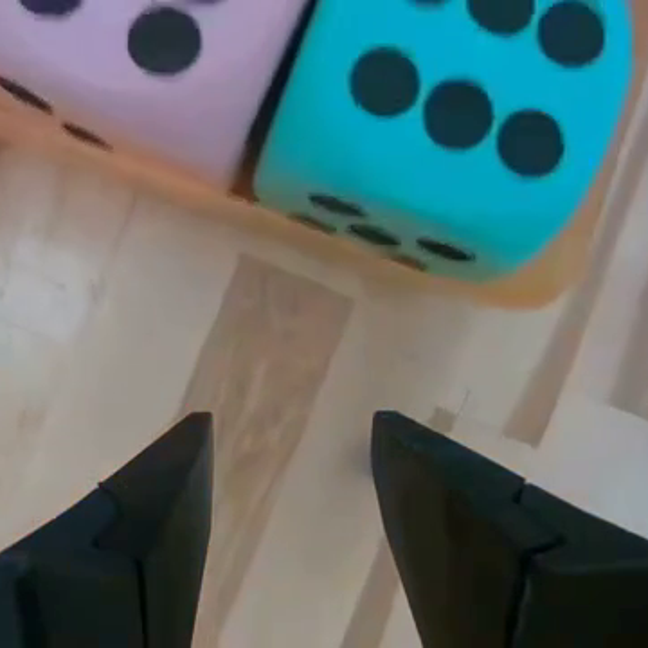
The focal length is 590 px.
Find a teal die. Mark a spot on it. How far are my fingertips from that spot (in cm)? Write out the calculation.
Where the fingertips would meet: pixel (300, 432), depth ~ 11.0 cm
Teal die: pixel (449, 125), depth ~ 13.8 cm
Forward = object depth - fingertip depth = 13.8 - 11.0 = 2.8 cm
Right of the fingertips ~ 3.8 cm
Down from the fingertips ~ -6.8 cm
Straight-line distance = sqrt(forward**2 + right**2 + down**2) = sqrt(2.8**2 + 3.8**2 + (-6.8)**2) = 8.3 cm
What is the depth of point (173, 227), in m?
0.214
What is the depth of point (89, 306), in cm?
21.3
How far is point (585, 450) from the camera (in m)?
0.224
